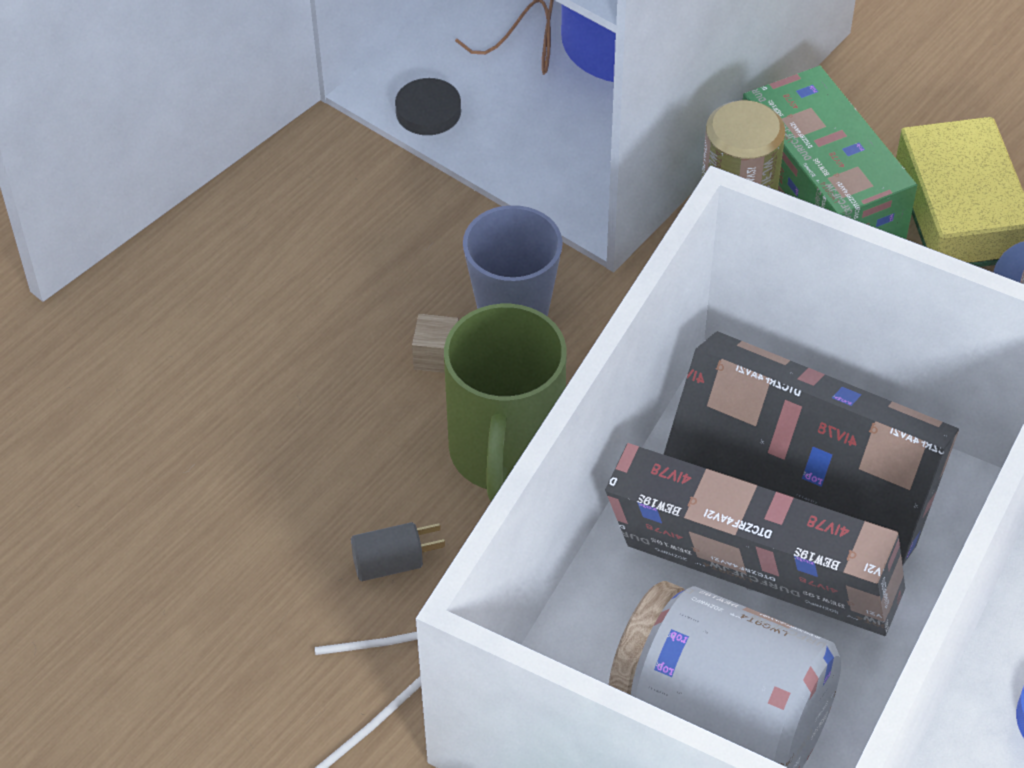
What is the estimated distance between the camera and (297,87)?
164.8 cm

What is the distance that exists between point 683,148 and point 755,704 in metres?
0.48

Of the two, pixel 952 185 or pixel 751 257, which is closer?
pixel 751 257

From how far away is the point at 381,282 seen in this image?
157.4 cm

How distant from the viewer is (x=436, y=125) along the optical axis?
1.64 metres

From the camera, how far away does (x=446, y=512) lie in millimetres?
1454

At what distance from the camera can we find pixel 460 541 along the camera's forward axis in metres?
1.44

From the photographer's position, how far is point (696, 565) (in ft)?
4.59

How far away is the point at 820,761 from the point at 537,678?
0.787 feet

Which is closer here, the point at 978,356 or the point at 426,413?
the point at 978,356

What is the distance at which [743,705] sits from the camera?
48.93 inches

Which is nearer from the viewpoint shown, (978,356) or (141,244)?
(978,356)

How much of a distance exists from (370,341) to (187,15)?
25.6cm

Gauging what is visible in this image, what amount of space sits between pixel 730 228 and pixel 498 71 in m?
0.34

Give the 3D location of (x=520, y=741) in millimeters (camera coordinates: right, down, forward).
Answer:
(5, 204, 1257)

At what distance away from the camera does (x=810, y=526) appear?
131.2 centimetres

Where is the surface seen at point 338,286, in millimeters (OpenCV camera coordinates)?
(-124, -70, 1572)
